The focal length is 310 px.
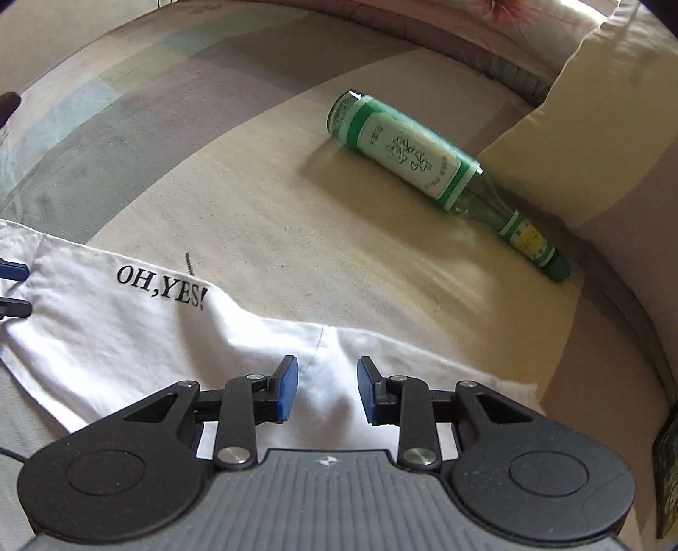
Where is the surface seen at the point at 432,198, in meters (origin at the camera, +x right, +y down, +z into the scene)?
(0.082, -0.071, 0.234)

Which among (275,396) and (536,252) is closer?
(275,396)

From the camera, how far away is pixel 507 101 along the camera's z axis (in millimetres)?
330

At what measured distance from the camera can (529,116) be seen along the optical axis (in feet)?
0.67

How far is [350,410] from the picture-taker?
0.17 metres

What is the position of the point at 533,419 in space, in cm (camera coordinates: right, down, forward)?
(5.3, 3.3, 6.4)

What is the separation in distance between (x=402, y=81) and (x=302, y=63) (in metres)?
0.13

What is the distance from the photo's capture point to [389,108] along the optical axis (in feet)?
0.74

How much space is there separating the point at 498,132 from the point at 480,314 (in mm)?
237

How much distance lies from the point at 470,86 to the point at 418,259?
31.2 centimetres

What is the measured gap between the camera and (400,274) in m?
0.21

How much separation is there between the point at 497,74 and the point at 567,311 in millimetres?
374

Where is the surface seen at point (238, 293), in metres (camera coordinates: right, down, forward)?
(-0.058, 0.003, 0.199)

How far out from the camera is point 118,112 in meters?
0.29

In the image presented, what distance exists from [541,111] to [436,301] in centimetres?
19.4

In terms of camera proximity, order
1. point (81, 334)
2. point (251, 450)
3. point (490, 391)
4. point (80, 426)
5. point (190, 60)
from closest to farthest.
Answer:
point (251, 450)
point (490, 391)
point (80, 426)
point (81, 334)
point (190, 60)

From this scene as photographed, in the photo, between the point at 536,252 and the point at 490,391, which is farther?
the point at 536,252

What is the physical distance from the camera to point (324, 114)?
279 millimetres

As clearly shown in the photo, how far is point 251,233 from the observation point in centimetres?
21.8

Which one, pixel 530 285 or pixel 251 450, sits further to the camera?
pixel 530 285

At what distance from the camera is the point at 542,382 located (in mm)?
178

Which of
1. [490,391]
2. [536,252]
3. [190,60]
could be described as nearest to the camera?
[490,391]

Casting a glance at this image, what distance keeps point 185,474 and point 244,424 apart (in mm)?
23
